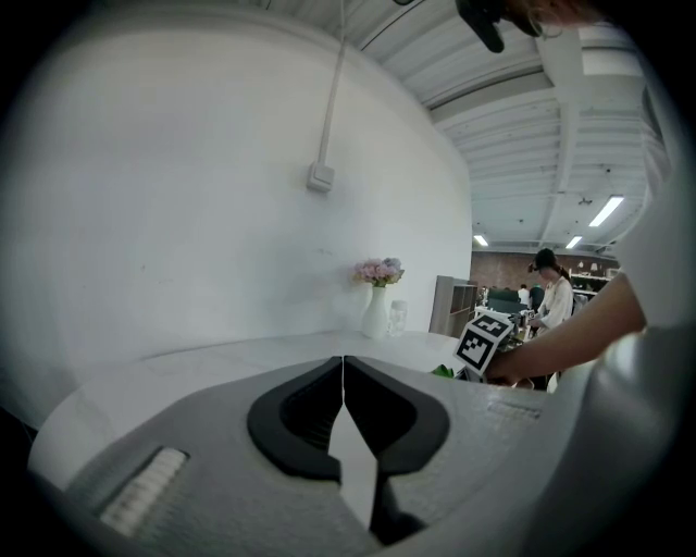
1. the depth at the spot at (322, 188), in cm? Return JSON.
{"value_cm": 55.0}
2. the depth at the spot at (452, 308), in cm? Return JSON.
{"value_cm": 123.6}
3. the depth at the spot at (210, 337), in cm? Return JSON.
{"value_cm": 39.9}
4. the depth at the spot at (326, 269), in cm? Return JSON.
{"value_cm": 61.9}
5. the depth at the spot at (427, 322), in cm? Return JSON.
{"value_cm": 114.2}
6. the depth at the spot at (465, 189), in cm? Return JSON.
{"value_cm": 158.2}
